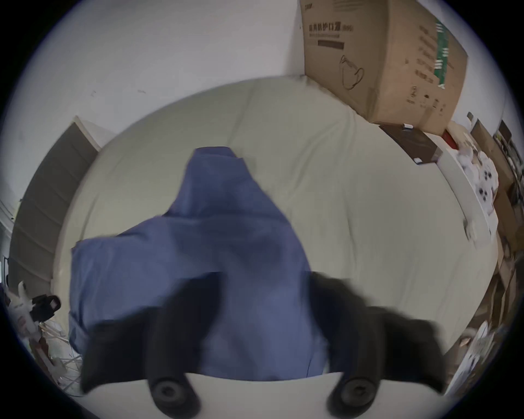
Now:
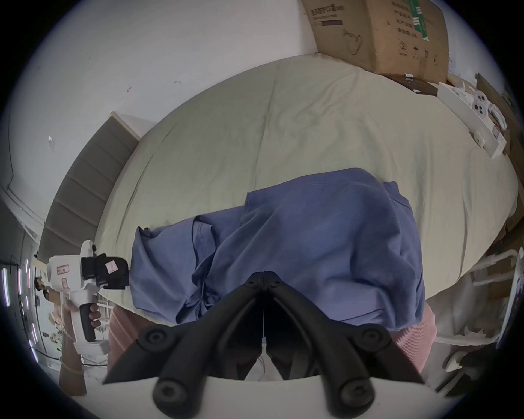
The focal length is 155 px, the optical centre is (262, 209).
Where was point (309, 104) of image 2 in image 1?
[266, 193]
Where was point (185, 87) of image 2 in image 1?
[146, 98]
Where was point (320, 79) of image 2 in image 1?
[295, 129]
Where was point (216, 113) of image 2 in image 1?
[157, 161]
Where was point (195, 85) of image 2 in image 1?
[157, 97]
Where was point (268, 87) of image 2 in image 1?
[224, 130]
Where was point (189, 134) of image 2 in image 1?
[126, 189]
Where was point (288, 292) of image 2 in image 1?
on the gripper
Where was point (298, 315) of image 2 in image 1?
on the gripper
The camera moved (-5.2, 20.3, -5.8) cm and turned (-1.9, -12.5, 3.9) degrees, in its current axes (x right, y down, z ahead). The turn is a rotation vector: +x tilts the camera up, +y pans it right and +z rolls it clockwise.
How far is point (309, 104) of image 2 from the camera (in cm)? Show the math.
Same point in image 1: (266, 193)
Lens distortion: too large to triangulate
Depth ~ 28.9 cm
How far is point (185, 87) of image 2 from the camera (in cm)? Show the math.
Same point in image 1: (146, 98)
Lens distortion: too large to triangulate
Depth ~ 74.7 cm
